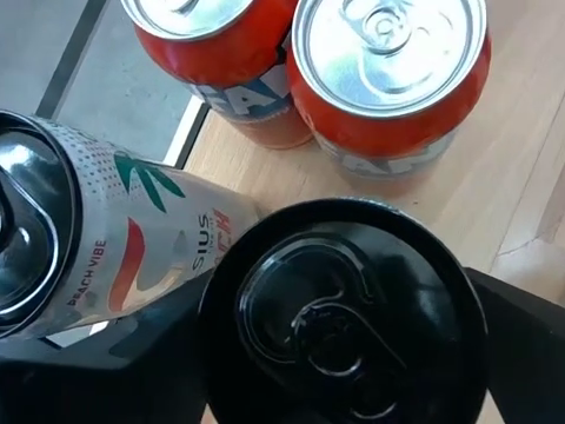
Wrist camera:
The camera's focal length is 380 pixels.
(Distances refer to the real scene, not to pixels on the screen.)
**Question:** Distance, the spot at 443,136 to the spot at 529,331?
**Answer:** 63 millimeters

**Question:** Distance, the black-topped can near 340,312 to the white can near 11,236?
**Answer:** 77 millimeters

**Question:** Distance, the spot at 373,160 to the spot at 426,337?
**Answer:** 64 millimeters

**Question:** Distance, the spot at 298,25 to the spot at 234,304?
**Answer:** 81 millimeters

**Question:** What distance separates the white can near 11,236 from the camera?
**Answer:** 91 millimeters

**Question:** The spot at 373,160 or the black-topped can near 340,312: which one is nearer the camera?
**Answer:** the black-topped can near 340,312

